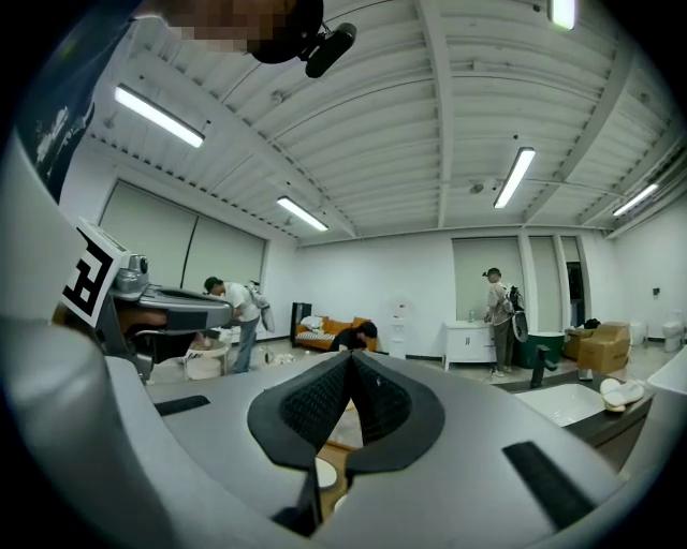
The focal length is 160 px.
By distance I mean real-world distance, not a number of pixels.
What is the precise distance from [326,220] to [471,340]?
3539 mm

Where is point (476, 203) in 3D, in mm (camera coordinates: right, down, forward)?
(2127, -1210, 2262)

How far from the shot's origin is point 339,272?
3867mm

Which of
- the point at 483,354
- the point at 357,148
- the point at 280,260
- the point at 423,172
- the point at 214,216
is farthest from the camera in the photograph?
the point at 280,260

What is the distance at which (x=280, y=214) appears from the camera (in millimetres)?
3180

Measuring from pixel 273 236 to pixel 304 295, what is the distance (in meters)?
1.719

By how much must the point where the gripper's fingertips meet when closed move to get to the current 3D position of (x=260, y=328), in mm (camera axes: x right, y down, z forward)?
(-2108, 1222, 3247)

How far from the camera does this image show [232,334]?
269.6 centimetres

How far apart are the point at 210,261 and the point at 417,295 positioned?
4.109 m

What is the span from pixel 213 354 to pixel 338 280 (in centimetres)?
284.1

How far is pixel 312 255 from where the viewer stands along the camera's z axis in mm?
4299

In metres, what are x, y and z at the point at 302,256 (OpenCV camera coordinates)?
(-1.404, -0.472, 4.451)

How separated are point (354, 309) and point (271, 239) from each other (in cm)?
262.3

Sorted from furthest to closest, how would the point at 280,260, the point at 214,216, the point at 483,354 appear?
the point at 280,260 → the point at 214,216 → the point at 483,354

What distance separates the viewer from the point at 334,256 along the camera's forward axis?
13.164 feet

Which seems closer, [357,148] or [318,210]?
[357,148]

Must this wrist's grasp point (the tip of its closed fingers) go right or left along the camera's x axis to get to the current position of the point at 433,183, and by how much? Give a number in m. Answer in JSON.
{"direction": "right", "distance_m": 1.121}

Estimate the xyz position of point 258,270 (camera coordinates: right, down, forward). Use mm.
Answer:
(-2243, -66, 3567)

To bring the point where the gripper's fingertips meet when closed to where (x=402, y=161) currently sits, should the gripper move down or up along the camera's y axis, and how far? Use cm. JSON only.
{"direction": "up", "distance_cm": 143.2}

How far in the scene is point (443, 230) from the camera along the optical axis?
10.041 feet

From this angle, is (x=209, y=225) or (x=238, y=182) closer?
(x=238, y=182)

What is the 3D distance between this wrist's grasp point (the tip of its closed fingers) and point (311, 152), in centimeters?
221.2

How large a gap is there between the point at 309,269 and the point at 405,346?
9.738 ft

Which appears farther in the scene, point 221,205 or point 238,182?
point 221,205

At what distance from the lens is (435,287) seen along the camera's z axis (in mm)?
2952

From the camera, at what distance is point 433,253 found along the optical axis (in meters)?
3.074

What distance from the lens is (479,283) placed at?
2.656 m
